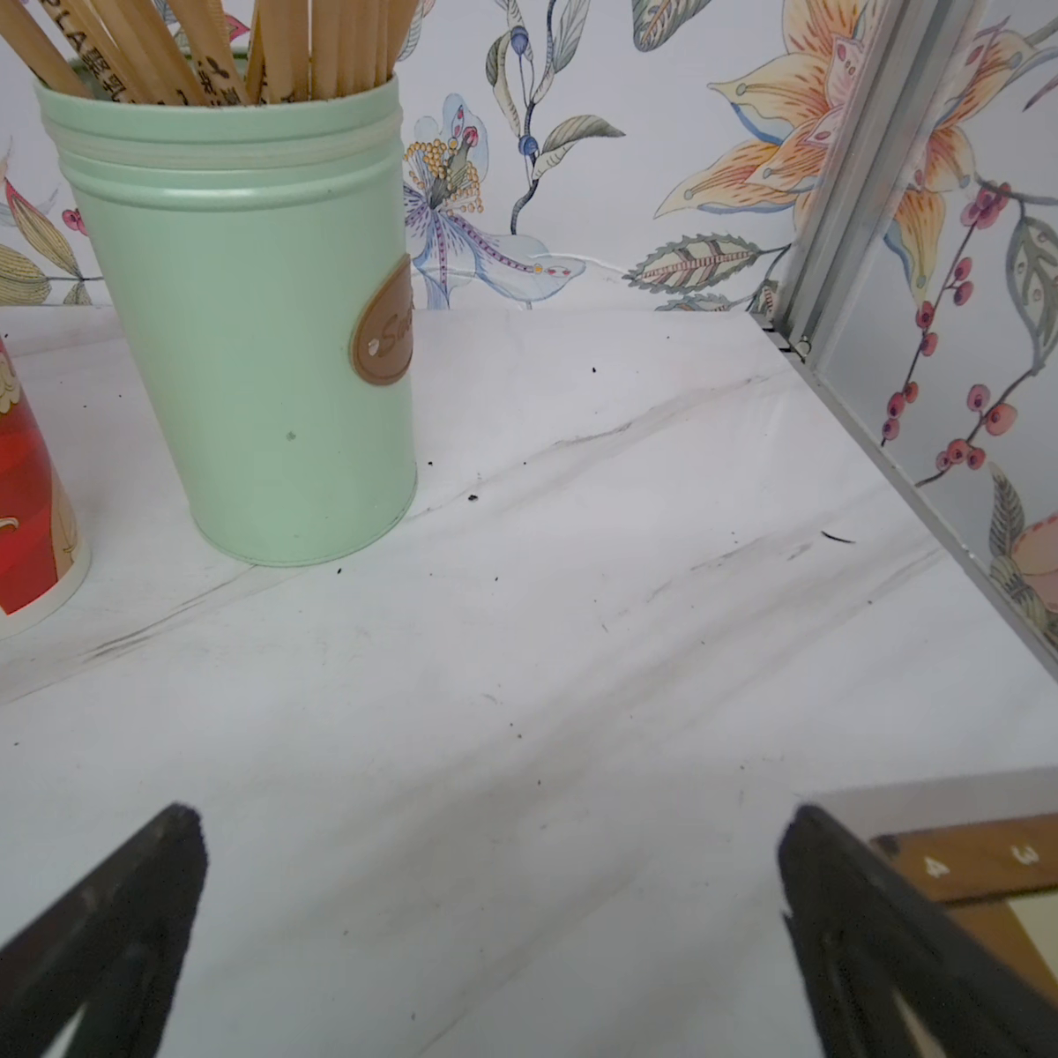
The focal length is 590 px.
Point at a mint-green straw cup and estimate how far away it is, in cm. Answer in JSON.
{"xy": [240, 207], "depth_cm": 16.1}
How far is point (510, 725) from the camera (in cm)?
20.3
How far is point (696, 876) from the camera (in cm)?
17.3
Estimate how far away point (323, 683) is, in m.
0.210
